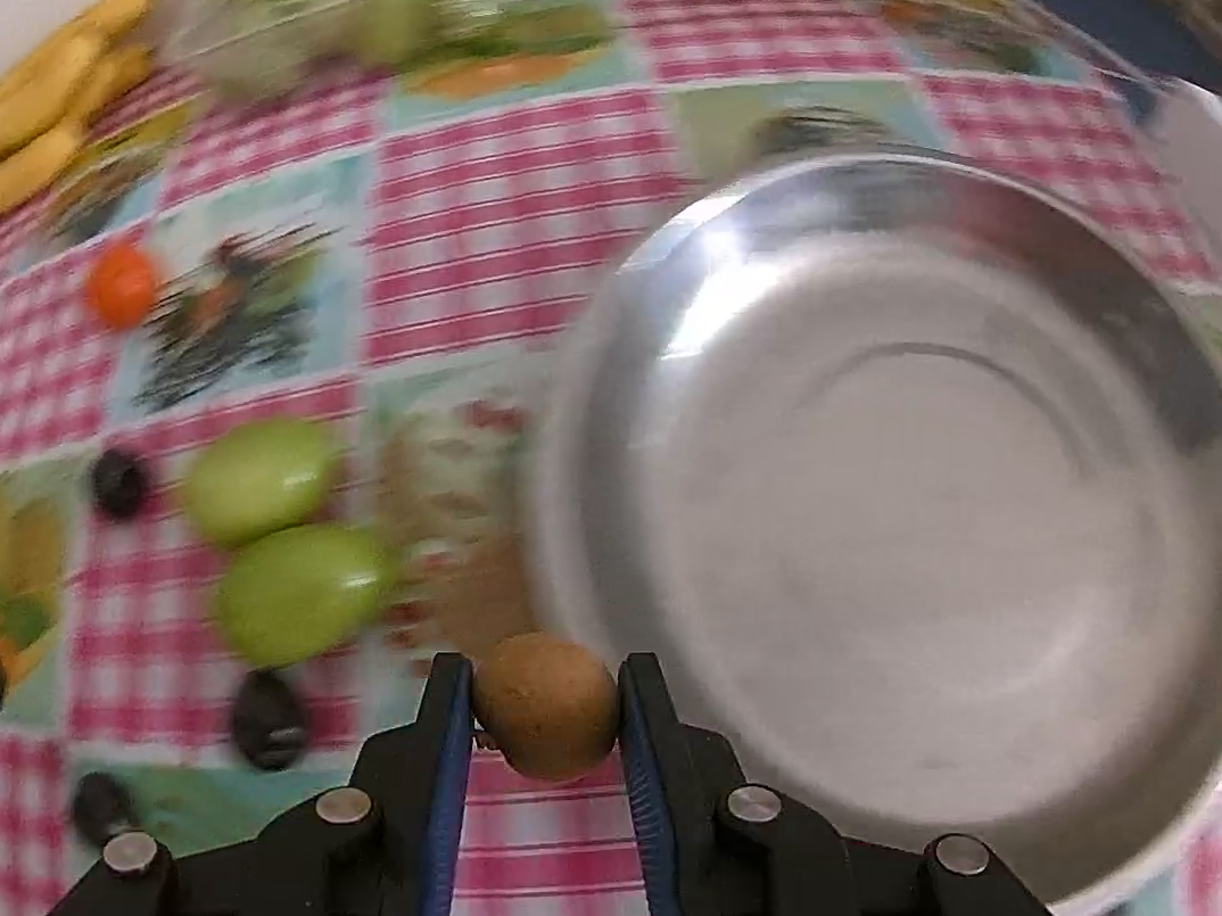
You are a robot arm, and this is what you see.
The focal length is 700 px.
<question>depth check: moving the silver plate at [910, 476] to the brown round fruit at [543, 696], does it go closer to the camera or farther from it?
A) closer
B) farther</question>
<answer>A</answer>
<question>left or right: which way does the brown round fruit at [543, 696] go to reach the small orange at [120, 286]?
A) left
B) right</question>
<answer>A</answer>
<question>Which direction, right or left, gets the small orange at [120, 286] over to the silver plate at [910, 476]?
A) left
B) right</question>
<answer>B</answer>
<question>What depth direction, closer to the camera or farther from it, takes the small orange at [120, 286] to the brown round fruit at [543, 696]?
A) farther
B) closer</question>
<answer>B</answer>
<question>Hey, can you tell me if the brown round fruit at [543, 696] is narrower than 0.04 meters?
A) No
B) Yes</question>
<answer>B</answer>
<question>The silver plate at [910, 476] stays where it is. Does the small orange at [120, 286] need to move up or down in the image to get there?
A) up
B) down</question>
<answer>B</answer>
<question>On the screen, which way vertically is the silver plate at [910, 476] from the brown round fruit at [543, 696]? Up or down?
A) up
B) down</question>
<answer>A</answer>
